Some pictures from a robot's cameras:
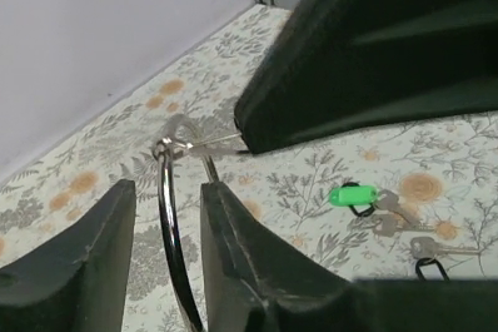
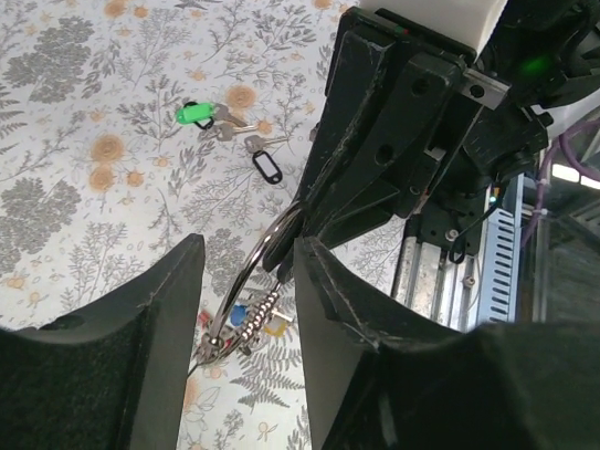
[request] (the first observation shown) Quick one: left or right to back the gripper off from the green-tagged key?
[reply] left
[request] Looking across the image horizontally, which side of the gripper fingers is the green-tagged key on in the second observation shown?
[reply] left
